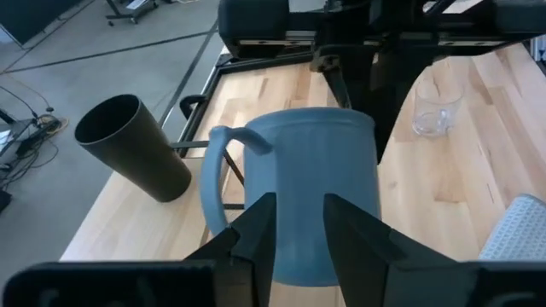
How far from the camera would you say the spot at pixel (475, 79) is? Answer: ~54.7cm.
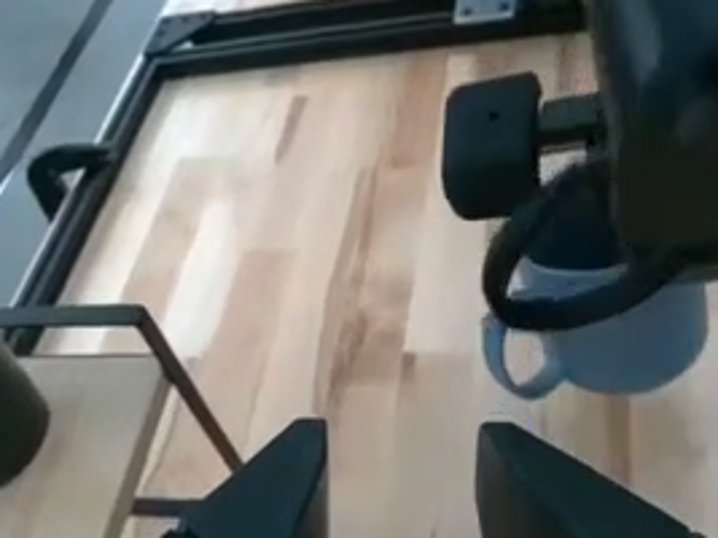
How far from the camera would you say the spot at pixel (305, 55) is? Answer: ~78.3cm.
